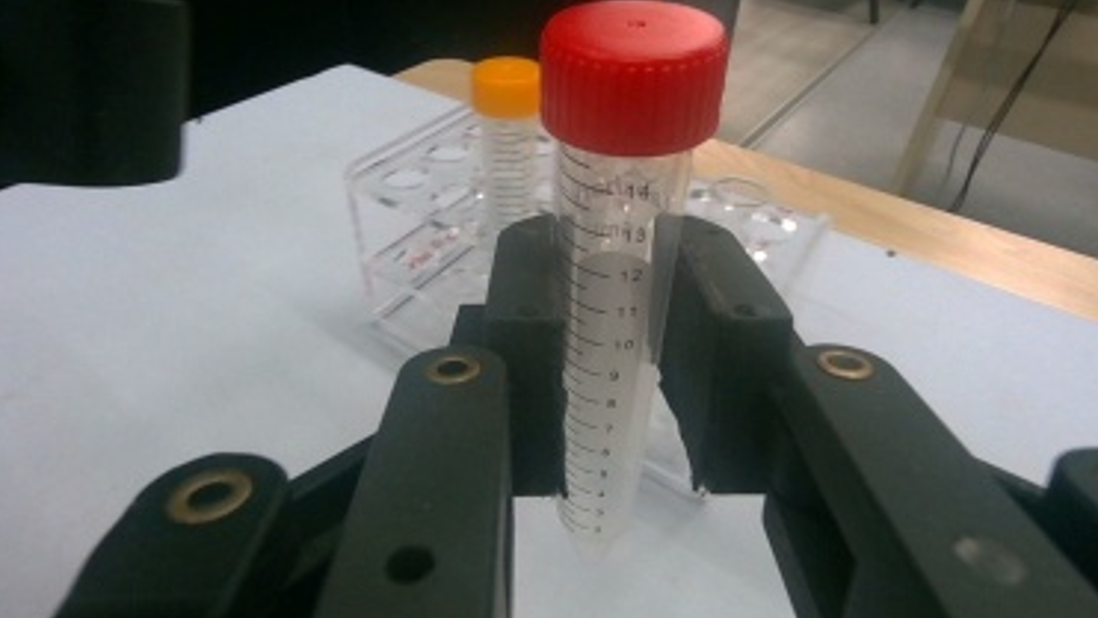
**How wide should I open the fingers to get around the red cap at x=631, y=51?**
1.9 cm.

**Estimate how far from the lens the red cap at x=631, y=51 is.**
6.3 cm.

